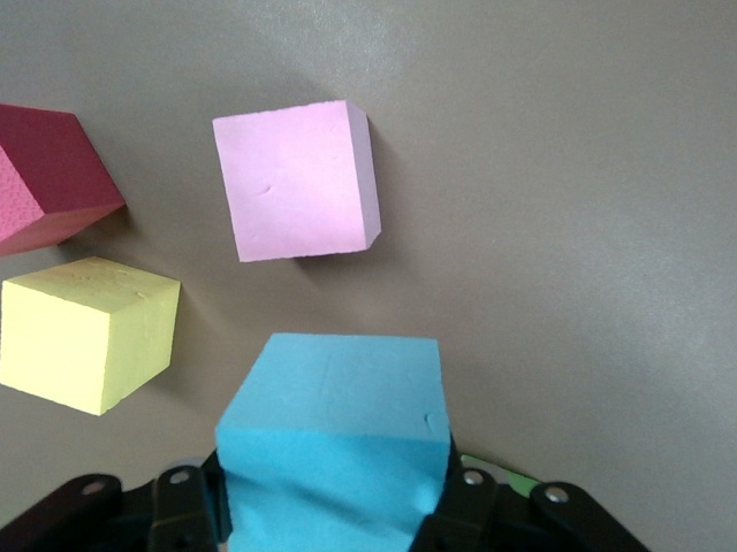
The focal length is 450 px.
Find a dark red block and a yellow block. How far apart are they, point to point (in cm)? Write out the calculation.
Dark red block: pixel (45, 171), depth ≈ 22.3 cm
Yellow block: pixel (88, 330), depth ≈ 21.9 cm
Difference in the image plane ≈ 8.3 cm
Depth difference = 22.3 − 21.9 = 0.4 cm
Straight-line distance = √(difference in the image plane² + depth difference²) = √(8.3² + 0.4²) = 8.3 cm
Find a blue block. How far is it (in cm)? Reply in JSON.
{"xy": [333, 427], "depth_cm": 12.0}
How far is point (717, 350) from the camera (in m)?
0.244
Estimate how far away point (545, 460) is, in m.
0.274
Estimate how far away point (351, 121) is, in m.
0.187
